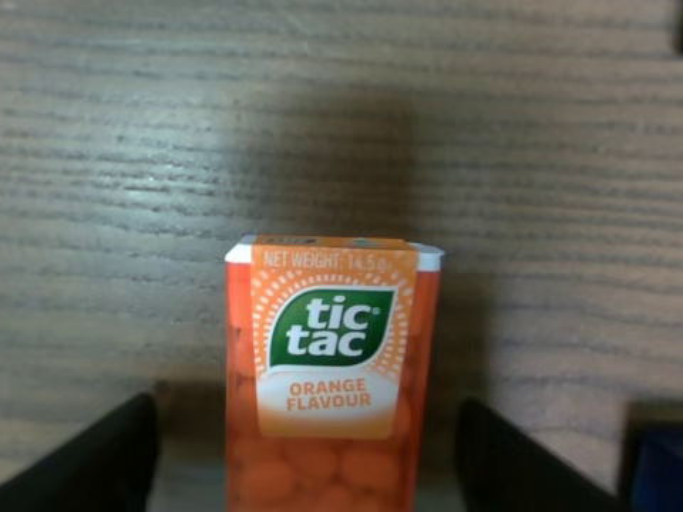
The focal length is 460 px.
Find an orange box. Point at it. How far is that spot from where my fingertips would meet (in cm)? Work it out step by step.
Where the fingertips would meet: pixel (298, 428), depth: about 9.6 cm
Orange box: pixel (330, 296), depth: about 7.0 cm
Forward = object depth - fingertip depth = 7.0 - 9.6 = -2.6 cm
Right of the fingertips: about 0.5 cm
Down from the fingertips: about -3.0 cm
Straight-line distance = sqrt(forward^2 + right^2 + down^2) = sqrt((-2.6)^2 + 0.5^2 + (-3.0)^2) = 4.0 cm
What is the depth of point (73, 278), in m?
0.092
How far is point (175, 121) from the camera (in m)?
0.088
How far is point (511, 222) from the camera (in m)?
0.093
